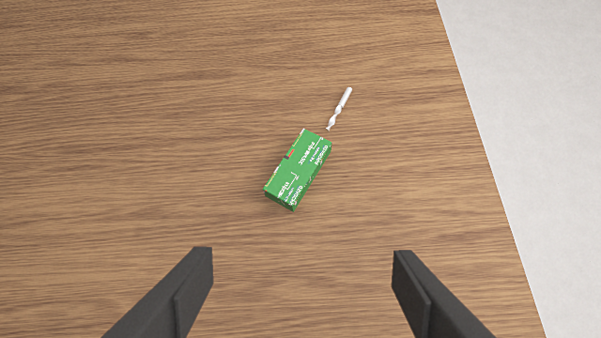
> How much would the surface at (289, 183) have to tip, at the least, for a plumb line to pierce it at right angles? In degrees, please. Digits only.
0
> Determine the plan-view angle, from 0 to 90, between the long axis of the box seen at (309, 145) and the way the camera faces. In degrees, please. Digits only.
35
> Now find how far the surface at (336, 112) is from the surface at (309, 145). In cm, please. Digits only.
7.8
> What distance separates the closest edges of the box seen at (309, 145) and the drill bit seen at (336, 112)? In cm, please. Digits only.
2.4
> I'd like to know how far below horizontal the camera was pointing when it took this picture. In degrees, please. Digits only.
66
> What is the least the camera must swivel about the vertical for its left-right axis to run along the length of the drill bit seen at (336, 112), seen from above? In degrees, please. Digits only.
63
